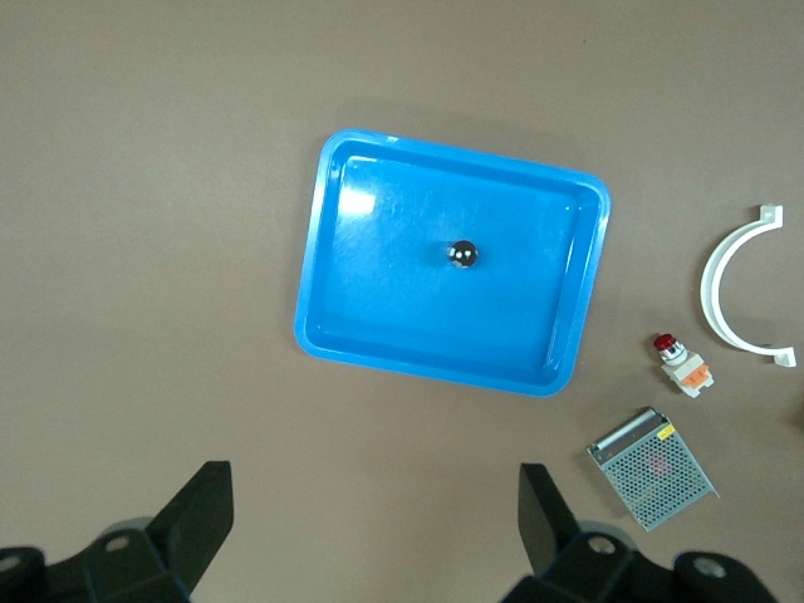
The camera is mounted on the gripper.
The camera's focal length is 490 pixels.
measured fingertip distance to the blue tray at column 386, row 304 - 43 centimeters.
